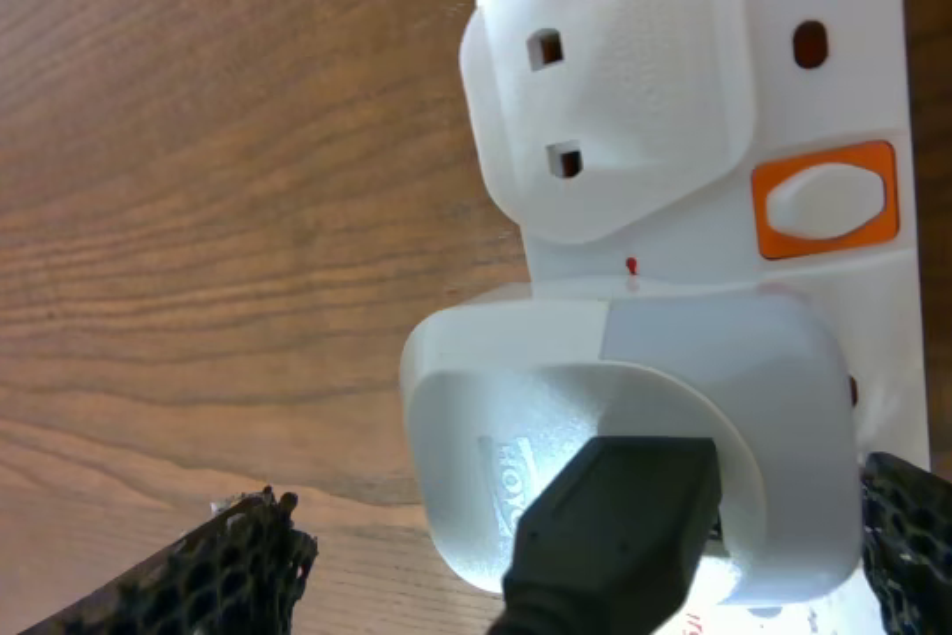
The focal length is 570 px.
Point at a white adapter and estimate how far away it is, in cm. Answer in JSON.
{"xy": [690, 122], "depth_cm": 8.6}
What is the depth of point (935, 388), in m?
0.110
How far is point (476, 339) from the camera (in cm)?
8.3
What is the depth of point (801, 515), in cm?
6.9
